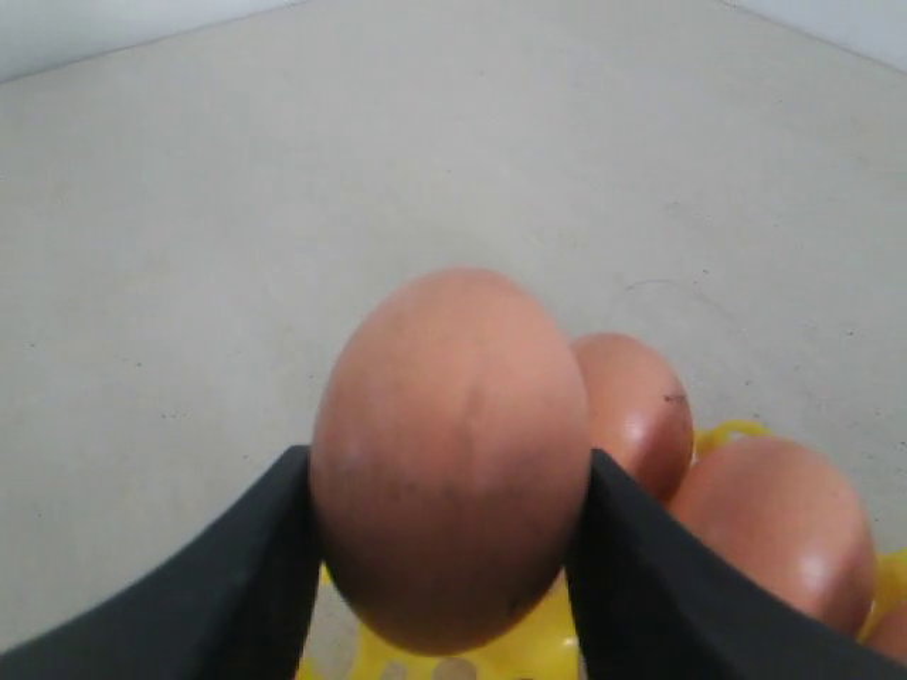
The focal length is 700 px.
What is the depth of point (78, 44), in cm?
50.1
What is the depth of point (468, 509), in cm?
8.8
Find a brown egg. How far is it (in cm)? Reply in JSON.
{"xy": [448, 480], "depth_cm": 8.8}
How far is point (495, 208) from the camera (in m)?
0.339
